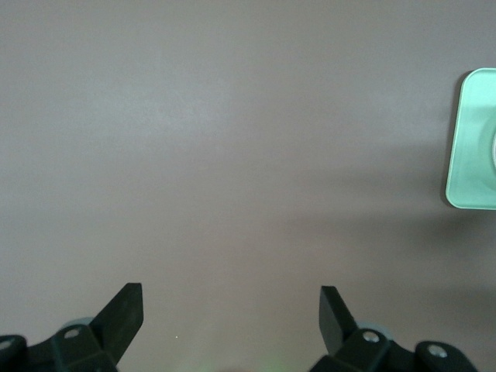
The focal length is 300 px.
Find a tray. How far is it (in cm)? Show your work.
Pixel: (470, 155)
Opposite edges: (470, 72), (470, 208)
Size in the image = 208 − 72 = 136 px
Actual size ≈ 26.3 cm
Depth = focal length × actual size / size in the image = 300 × 26.3 / 136 = 58.0 cm
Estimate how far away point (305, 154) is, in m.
0.60
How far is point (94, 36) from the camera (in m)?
0.57
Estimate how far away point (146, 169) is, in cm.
61.0
